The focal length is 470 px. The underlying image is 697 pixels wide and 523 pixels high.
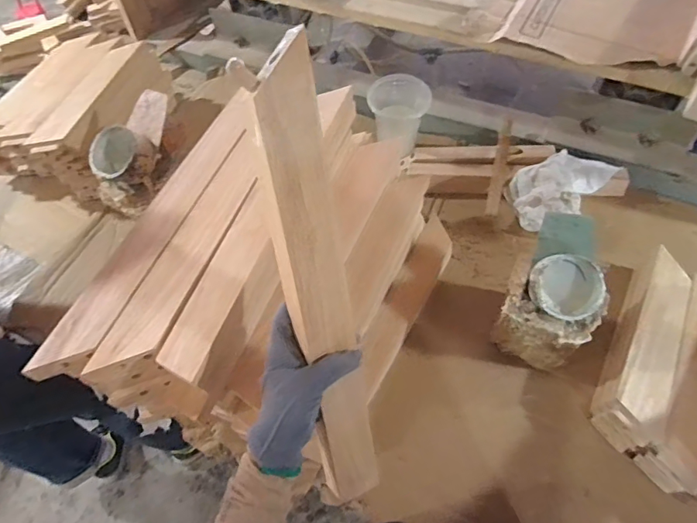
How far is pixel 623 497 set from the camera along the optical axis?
2.147 ft

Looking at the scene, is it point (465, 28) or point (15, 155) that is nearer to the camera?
point (465, 28)

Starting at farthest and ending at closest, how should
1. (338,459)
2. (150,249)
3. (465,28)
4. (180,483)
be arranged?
(180,483) → (465,28) → (150,249) → (338,459)

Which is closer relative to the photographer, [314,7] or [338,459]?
[338,459]

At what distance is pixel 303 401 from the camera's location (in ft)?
1.352

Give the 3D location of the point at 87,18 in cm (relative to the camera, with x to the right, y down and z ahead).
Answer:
(-132.5, -123.6, 239.0)

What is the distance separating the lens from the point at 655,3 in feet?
2.601

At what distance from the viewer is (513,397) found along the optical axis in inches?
27.87

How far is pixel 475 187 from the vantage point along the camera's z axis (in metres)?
0.891

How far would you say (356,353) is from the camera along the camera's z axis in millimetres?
427

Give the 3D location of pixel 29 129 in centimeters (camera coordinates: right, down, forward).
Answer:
(-58.1, -24.0, 85.7)

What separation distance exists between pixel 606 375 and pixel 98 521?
137.4cm

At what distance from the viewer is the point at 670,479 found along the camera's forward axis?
613 mm

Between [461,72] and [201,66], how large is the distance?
1.399 m

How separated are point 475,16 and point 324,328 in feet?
2.014

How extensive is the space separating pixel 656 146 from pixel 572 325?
1.545ft

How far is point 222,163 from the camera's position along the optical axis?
57.5 cm

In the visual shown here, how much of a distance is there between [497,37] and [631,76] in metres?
0.209

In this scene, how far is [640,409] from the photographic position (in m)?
0.620

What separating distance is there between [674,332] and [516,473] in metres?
0.305

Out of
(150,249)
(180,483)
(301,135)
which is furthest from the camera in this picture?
(180,483)

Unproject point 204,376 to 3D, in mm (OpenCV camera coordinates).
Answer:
(-146, 116, 477)

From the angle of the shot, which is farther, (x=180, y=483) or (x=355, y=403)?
(x=180, y=483)
